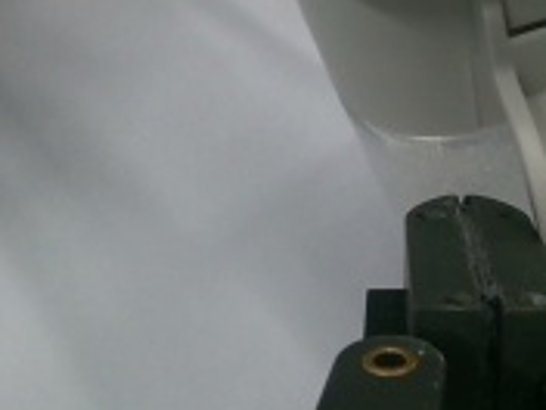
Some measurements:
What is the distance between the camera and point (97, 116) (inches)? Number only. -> 9.9
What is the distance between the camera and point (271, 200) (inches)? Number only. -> 8.0
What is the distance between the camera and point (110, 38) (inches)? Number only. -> 10.6
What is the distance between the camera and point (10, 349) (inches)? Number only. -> 8.3
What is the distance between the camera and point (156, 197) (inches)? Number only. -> 8.7
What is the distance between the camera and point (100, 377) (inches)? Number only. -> 7.7
